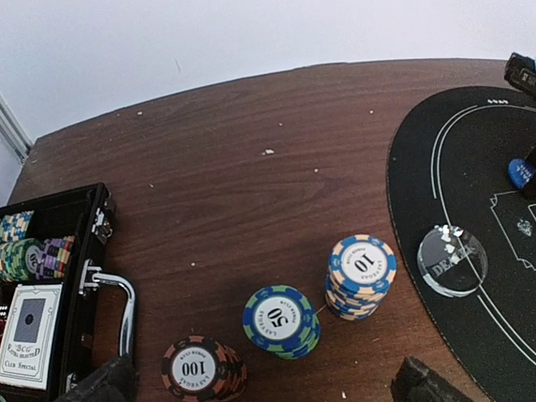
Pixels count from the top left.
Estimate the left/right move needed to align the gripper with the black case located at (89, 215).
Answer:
Measured left/right from the fingertips, the black case sits 16 cm left.
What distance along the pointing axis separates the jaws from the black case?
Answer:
Only counting the approach direction, the black case is forward of the fingertip plane by 17 cm.
